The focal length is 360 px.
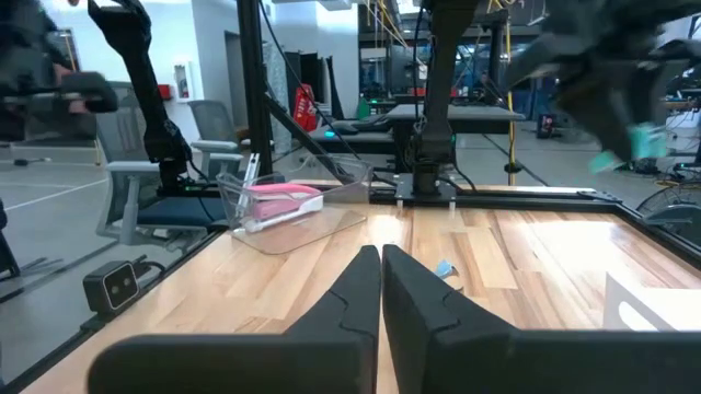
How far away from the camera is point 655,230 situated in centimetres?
58.2

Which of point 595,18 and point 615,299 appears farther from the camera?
point 615,299

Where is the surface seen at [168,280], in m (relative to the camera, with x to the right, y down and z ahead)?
(-0.243, 0.110, 0.480)

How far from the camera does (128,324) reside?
39.1cm

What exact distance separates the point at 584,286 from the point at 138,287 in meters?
0.562

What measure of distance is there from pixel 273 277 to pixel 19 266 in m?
2.681

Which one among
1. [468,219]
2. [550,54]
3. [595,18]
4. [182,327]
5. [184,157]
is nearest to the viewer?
[550,54]

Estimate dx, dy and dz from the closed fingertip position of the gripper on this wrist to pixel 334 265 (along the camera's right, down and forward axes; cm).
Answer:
(-2.9, 7.7, 40.8)

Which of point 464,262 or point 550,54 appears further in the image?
point 464,262

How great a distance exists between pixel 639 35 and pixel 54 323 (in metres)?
2.305

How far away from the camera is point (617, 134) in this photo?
0.941 ft

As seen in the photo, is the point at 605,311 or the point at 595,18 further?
the point at 605,311

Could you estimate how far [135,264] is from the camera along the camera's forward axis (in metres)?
0.442

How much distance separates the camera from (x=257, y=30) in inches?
27.69

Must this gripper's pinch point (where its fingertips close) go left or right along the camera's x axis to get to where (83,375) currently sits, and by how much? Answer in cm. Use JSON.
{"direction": "left", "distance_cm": 25.2}

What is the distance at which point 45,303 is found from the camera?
1868 mm

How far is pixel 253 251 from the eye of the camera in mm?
565

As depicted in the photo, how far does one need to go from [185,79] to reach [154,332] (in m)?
5.344

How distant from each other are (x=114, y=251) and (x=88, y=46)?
280.6 centimetres

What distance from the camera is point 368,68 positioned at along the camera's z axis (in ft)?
15.652

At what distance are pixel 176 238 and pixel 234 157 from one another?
2.073 feet

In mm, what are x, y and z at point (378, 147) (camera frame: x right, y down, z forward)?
(113, -192, 1292)

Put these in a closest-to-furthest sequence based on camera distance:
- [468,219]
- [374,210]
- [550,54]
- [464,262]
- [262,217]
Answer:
[550,54], [464,262], [262,217], [468,219], [374,210]

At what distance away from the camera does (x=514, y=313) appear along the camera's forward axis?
15.76 inches

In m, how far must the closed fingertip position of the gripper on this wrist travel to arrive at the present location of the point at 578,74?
0.282

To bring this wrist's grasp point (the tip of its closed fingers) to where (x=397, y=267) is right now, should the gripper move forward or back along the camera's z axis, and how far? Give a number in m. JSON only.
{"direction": "back", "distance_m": 0.023}

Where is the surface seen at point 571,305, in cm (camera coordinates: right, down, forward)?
(26.2, 12.4, 41.2)
